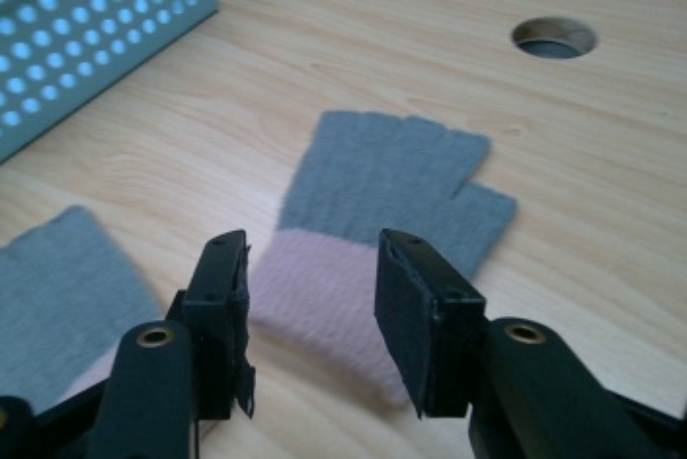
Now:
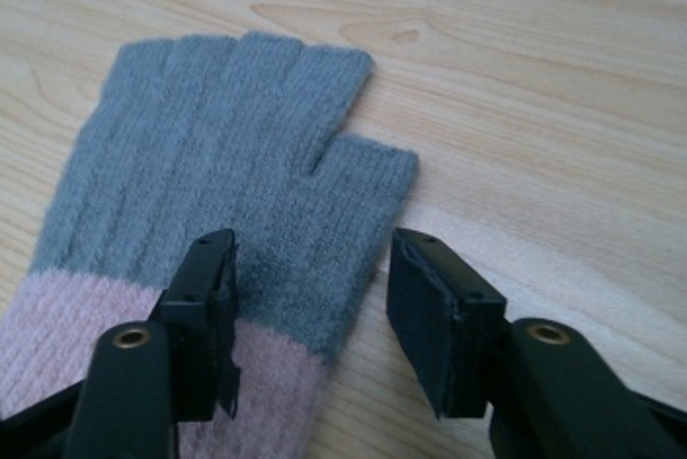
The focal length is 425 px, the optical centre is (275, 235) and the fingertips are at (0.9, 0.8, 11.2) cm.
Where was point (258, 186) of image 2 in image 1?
[421, 200]
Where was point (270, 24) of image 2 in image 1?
[421, 112]
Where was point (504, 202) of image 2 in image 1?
[569, 236]
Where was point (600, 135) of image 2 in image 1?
[636, 207]
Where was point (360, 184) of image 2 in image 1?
[482, 209]
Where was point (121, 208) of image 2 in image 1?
[335, 202]
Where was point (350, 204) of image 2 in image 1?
[476, 218]
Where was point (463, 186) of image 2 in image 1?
[543, 223]
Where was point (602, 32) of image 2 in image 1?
[644, 147]
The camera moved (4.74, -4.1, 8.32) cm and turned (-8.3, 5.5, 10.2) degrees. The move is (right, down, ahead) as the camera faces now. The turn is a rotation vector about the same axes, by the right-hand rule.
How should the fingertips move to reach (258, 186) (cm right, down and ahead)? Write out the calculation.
In image 1: (421, 200)
Lens distortion: small
Without the rotation = (421, 200) rotated by (8.3, -5.5, -10.2) degrees = (366, 117)
Disparity in x = 366 − 258 = 108 px
Pixels from centre = 366 − 275 = 91 px
Depth = (focal length × move right − pixels from centre × move ahead) / disparity = (425 × 4.74 − 91 × 8.32) / 108 = (2014.5 − 757.12) / 108 = 1257.38 / 108 = 11.6 cm
Right of the camera = (x − centre x) × depth / focal length = (258 − 275) × 11.6 / 425 = -0.5 cm
Down from the camera = (y − centre y) × depth / focal length = (186 − 235) × 11.6 / 425 = -1.3 cm
Offset = (right, down, depth) − fingertips = (-0.5, -1.3, 11.6) − (0.9, 0.8, 11.2) = (-1.4, -2.1, 0.4) cm
Between the fingers? no
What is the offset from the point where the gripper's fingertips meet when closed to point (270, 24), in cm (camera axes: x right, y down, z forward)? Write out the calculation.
In image 1: (421, 112)
Lens distortion: small
Without the rotation = (421, 112) rotated by (8.3, -5.5, -10.2) degrees = (354, 25)
Disparity in x = 354 − 270 = 84 px
Pixels from centre = 354 − 275 = 79 px
Depth = (focal length × move right − pixels from centre × move ahead) / disparity = (425 × 4.74 − 79 × 8.32) / 84 = (2014.5 − 657.28) / 84 = 1357.22 / 84 = 16.2 cm
Right of the camera = (x − centre x) × depth / focal length = (270 − 275) × 16.2 / 425 = -0.2 cm
Down from the camera = (y − centre y) × depth / focal length = (24 − 235) × 16.2 / 425 = -8.0 cm
Offset = (right, down, depth) − fingertips = (-0.2, -8.0, 16.2) − (0.9, 0.8, 11.2) = (-1.1, -8.8, 5.0) cm
Between the fingers? no
